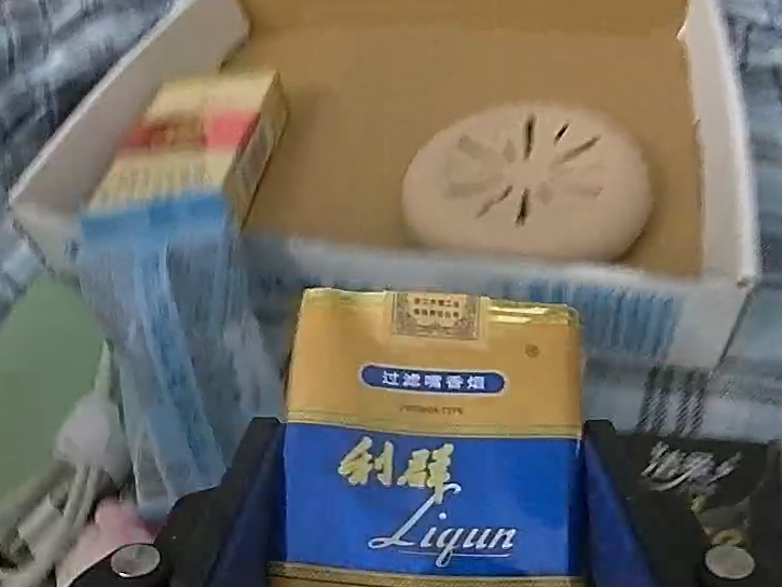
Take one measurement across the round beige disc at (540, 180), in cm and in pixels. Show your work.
Real size ≈ 8.2 cm
Edge pixels: (406, 171), (652, 188)
Size in pixels = sqrt((652 - 406)^2 + (188 - 171)^2) = 247 px
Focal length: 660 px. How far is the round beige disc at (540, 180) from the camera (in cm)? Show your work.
Depth = focal length * real size / size in pixels = 660 * 8.2 / 247 = 21.9 cm
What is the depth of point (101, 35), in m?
0.359
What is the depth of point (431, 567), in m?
0.097
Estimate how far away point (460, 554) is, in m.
0.098
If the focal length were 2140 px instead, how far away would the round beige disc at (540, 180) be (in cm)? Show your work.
Depth = focal length * real size / size in pixels = 2140 * 8.2 / 247 = 71.0 cm
